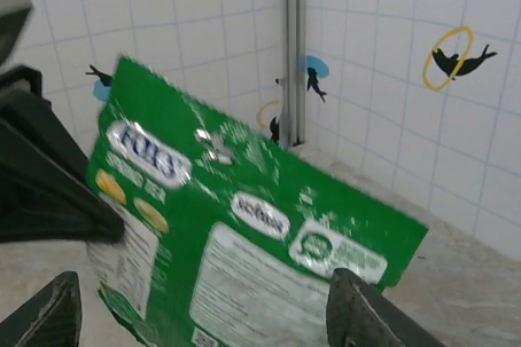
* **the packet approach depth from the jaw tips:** 5.8 centimetres
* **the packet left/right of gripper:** right
